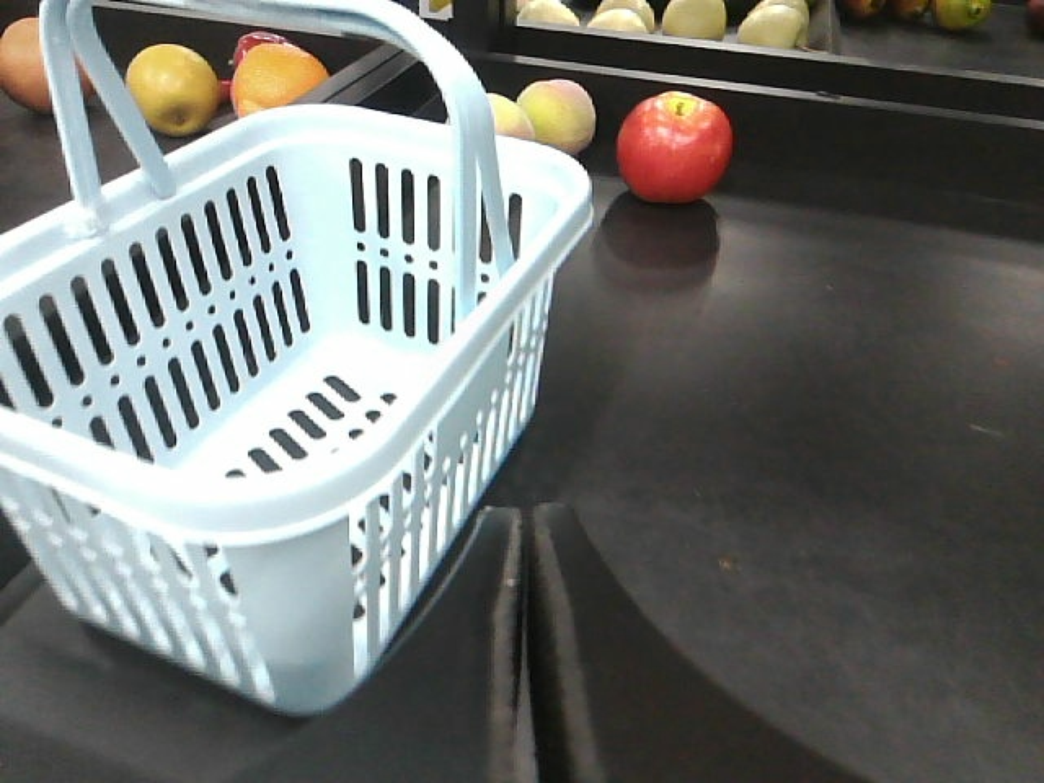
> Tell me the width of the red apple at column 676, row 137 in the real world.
9.8 cm
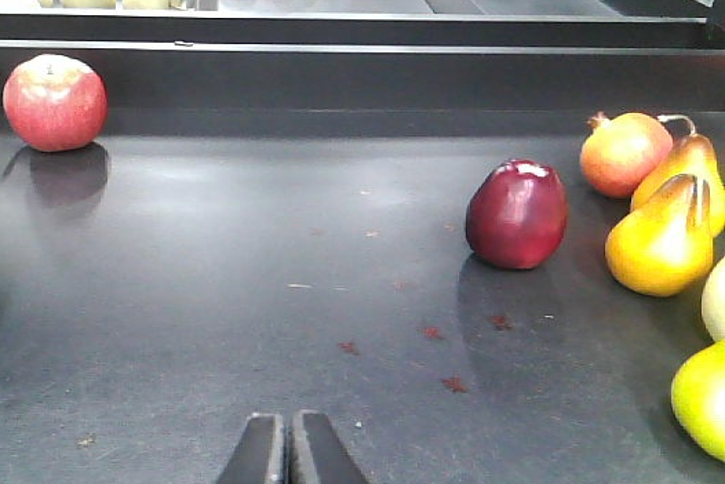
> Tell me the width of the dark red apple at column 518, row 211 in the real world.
7.4 cm
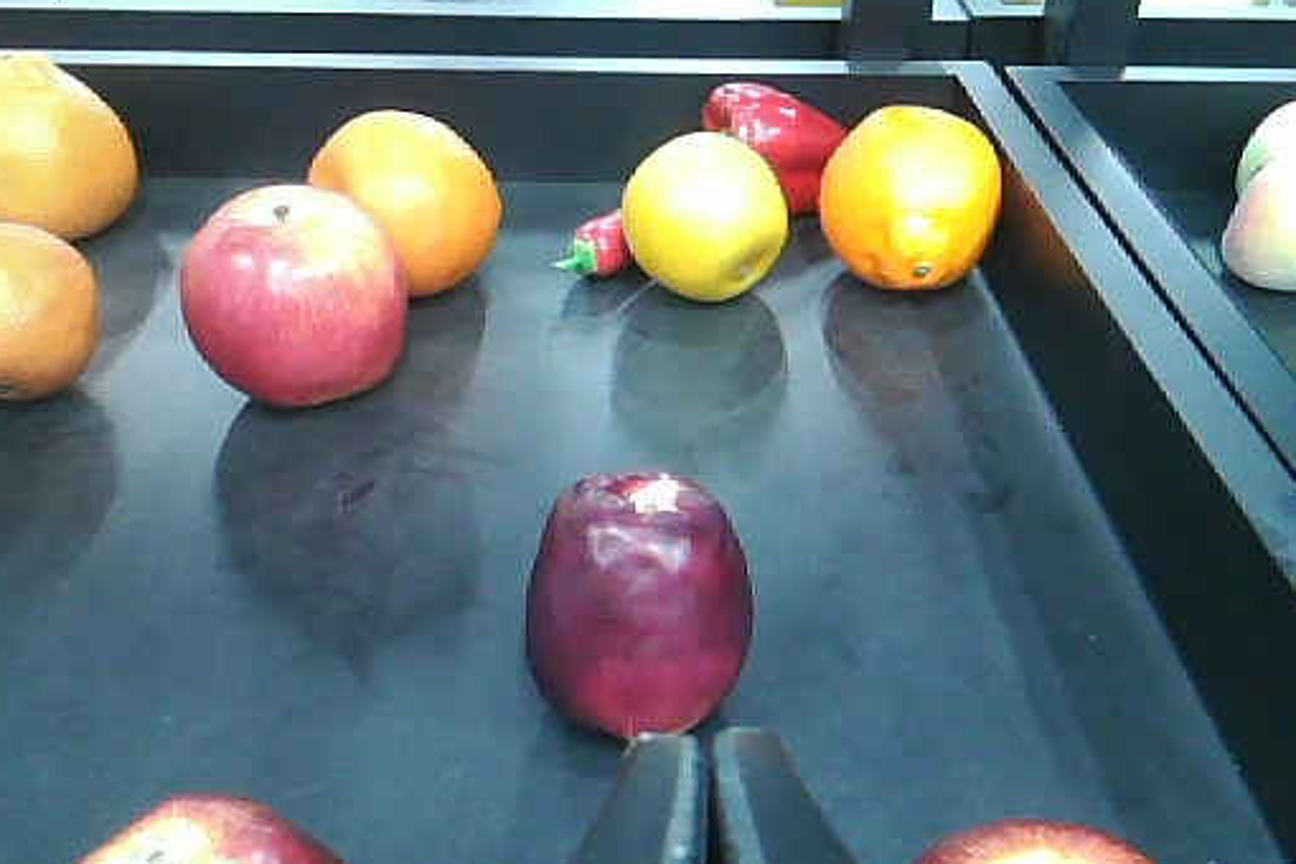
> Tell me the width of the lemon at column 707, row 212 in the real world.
8.0 cm
